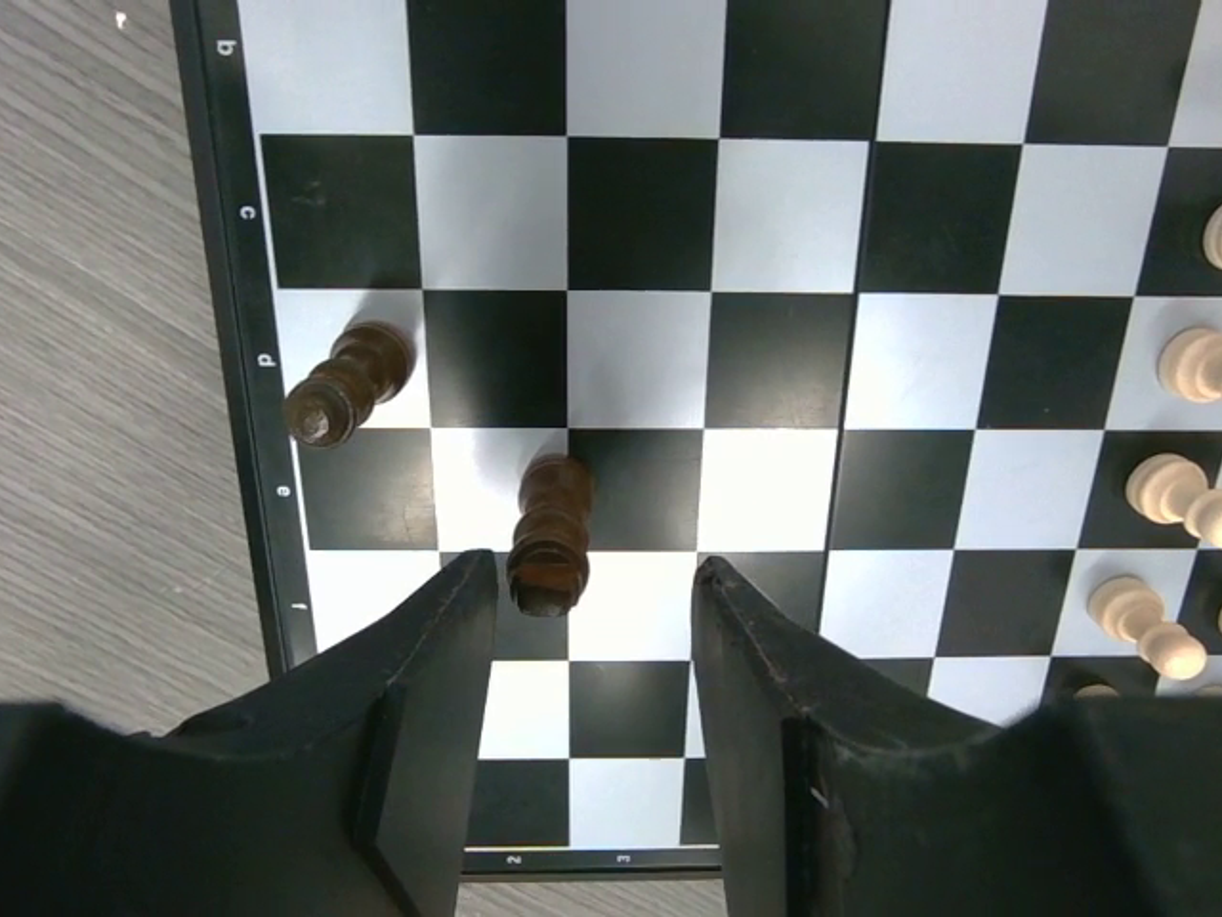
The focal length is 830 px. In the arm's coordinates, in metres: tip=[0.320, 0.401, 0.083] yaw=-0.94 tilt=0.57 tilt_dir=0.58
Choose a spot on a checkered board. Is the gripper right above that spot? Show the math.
Checkered board: pixel (774, 239)
Going straight down, the gripper lands at: (587, 553)
Gap right in the picture ≈ 0.042 m
Gap up in the picture ≈ 0.055 m
Picture right, in the arm's axes = (cos(yaw), sin(yaw)) = (cos(-0.94), sin(-0.94)) = (0.590, -0.808)
Picture up, in the arm's axes = (-sin(yaw), cos(yaw)) = (0.808, 0.590)
Move = gap right × picture right + gap up × picture up = 0.042 × (0.590, -0.808) + 0.055 × (0.808, 0.590) = (0.069, -0.001) m
Target = tip + move = (0.320, 0.401) + (0.069, -0.001) = (0.389, 0.400) m
Distance to move = √(0.069² + (-0.001)²) = 0.069 m
Lined up (within 0.02 m)? 0.069 ≥ 0.02, so no
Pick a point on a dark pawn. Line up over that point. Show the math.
Dark pawn: pixel (363, 371)
Going straight down, the gripper lands at: (587, 553)
Gap right in the picture ≈ -0.043 m
Gap up in the picture ≈ 0.031 m
Picture right, in the arm's axes = (cos(yaw), sin(yaw)) = (cos(-0.94), sin(-0.94)) = (0.590, -0.808)
Picture up, in the arm's axes = (-sin(yaw), cos(yaw)) = (0.808, 0.590)
Move = gap right × picture right + gap up × picture up = -0.043 × (0.590, -0.808) + 0.031 × (0.808, 0.590) = (0.000, 0.053) m
Target = tip + move = (0.320, 0.401) + (0.000, 0.053) = (0.320, 0.454) m
Distance to move = √(0.000² + 0.053²) = 0.053 m
Already lined up (within 0.02 m)? 0.053 ≥ 0.02, so no
